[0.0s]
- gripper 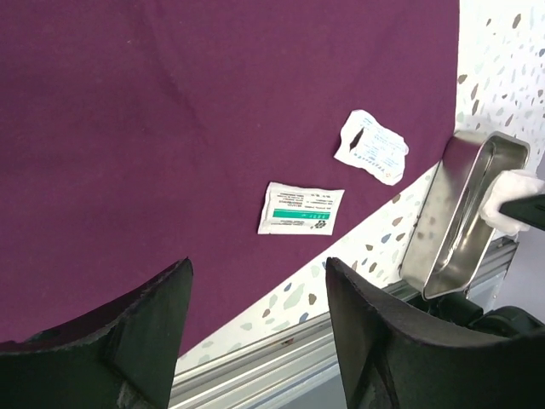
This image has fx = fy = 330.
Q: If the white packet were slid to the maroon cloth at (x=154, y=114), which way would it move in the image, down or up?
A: Up.
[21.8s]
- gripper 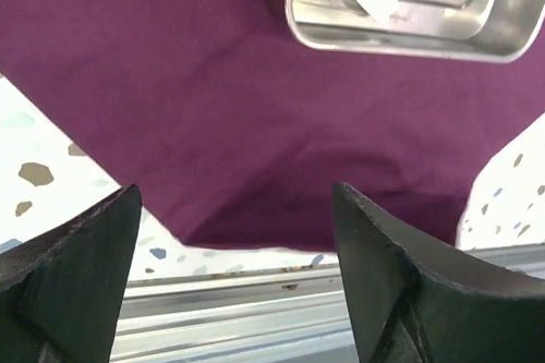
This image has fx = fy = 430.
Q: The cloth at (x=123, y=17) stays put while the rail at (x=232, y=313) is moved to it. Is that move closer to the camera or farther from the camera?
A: Closer.
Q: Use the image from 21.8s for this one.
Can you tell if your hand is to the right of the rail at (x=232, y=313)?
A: Yes.
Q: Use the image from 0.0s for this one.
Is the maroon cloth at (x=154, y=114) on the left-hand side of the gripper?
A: Yes.
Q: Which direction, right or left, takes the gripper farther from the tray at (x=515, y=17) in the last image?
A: Left.
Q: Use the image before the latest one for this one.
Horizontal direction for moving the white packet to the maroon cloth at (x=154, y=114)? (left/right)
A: Left.
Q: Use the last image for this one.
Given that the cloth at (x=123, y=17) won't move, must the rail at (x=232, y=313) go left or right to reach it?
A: Left.
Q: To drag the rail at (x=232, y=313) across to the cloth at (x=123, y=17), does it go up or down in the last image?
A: Up.
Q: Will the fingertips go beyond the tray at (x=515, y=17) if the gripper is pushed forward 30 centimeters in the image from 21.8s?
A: Yes.
